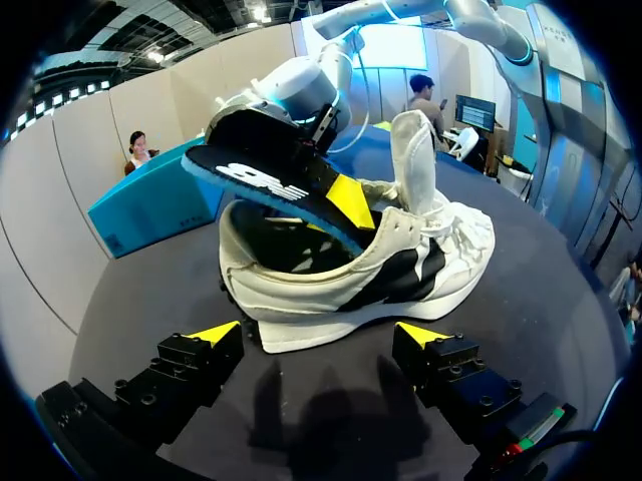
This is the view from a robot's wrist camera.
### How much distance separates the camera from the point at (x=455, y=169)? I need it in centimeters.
I'd say 42.7 cm.

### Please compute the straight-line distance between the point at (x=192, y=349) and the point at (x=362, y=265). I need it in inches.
I'd say 4.2 in.

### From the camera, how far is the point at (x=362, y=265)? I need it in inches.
Close to 5.2 in.

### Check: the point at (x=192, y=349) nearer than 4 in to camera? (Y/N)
Y

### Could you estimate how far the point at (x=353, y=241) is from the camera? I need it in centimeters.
About 12.4 cm.

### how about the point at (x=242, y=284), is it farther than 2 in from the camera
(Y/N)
Y

